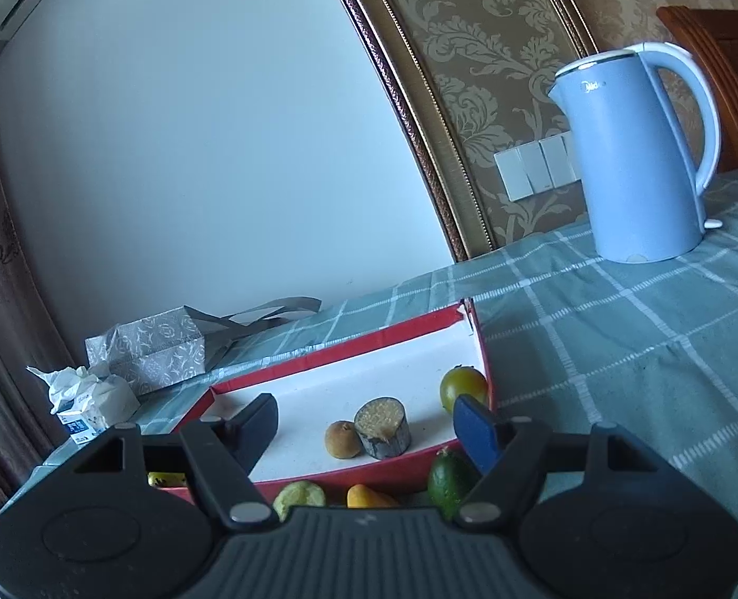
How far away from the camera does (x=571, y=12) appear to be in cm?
50.2

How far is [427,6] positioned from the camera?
0.55 meters

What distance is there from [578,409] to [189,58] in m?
0.98

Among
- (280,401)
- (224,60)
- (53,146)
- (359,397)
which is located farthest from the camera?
(53,146)

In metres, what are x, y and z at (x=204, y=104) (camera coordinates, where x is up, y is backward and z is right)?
(0.442, -0.751, -0.369)

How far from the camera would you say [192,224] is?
2.790ft

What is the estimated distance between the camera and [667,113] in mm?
293

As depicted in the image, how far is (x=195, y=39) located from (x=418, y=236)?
69.8 centimetres

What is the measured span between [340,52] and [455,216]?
1.317ft

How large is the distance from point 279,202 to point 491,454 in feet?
2.56

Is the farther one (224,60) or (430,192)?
(224,60)

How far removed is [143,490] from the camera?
55 millimetres

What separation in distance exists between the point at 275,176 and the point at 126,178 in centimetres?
43.8

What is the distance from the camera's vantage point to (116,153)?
2.696ft

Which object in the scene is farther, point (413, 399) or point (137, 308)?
point (137, 308)

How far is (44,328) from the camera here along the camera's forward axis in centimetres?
97.8

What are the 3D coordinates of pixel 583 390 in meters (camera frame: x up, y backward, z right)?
(-0.062, -0.236, 0.148)

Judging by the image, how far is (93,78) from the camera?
29.90 inches

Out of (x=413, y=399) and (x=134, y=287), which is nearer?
(x=413, y=399)

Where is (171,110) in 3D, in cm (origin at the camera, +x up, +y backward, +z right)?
(45.1, -76.7, -46.7)

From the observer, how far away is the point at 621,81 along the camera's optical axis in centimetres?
29.7

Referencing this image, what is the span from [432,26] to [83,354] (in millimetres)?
1356

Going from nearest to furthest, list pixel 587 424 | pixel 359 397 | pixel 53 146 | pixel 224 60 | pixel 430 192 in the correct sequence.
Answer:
1. pixel 587 424
2. pixel 359 397
3. pixel 430 192
4. pixel 224 60
5. pixel 53 146
